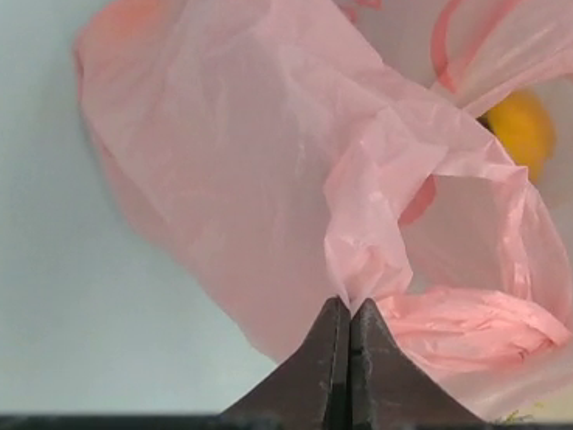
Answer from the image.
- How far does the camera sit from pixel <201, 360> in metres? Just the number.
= 0.369
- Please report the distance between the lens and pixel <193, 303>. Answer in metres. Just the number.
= 0.377
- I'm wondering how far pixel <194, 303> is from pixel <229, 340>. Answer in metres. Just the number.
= 0.031
